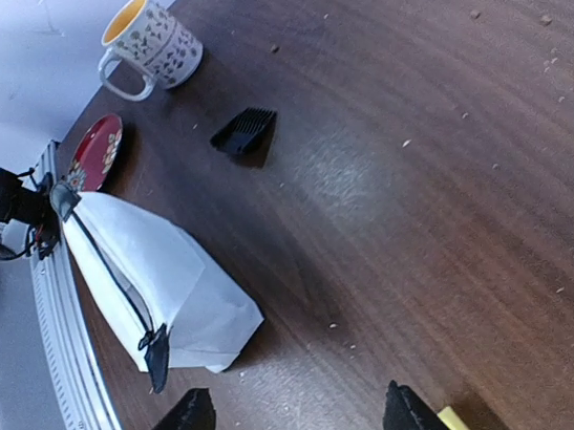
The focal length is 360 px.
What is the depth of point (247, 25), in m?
0.43
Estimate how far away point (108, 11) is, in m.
0.57
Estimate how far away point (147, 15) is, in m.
0.36
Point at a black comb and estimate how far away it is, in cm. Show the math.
Location: (239, 138)
Edges: (223, 152), (272, 110)
Apparent size = √((272 − 223)² + (152 − 110)²) = 65 px
Actual size ≈ 6.4 cm
Distance = focal length × actual size / apparent size = 360 × 6.4 / 65 = 35.4 cm
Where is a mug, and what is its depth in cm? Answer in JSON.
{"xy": [144, 37], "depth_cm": 37.0}
